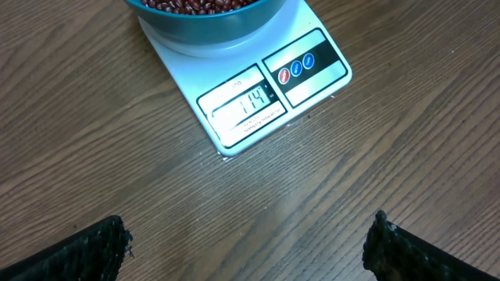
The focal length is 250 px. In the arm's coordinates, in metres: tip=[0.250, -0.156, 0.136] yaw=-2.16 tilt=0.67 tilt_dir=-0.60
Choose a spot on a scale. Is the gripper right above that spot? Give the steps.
Scale: at (252, 79)
Spot straight below the gripper: (248, 210)
Offset right in the image ≈ 0.002 m
Offset up in the image ≈ 0.119 m
Image right, in the arm's axes = (cos(yaw), sin(yaw)) = (cos(-2.16), sin(-2.16)) = (-0.556, -0.831)
Image up, in the arm's axes = (-sin(yaw), cos(yaw)) = (0.831, -0.556)
Move = offset right · image right + offset up · image up = 0.002 · (-0.556, -0.831) + 0.119 · (0.831, -0.556) = (0.098, -0.068) m
Goal = tip + move = (0.250, -0.156) + (0.098, -0.068) = (0.348, -0.224) m
Distance to move = √(0.098² + (-0.068)²) = 0.119 m
Lined up (within 0.02 m)? 0.119 ≥ 0.02, so no
